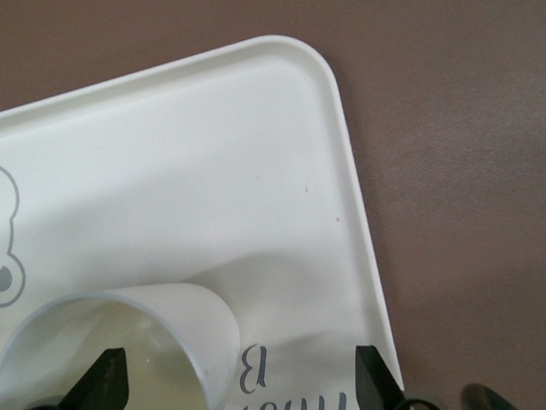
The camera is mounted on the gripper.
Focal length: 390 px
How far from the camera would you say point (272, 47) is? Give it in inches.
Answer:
7.6
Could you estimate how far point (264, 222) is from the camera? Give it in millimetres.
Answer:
198
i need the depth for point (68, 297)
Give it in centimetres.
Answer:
15.0
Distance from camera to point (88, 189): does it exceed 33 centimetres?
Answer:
No
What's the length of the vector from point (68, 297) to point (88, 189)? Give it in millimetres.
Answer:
78
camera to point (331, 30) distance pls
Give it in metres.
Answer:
0.199
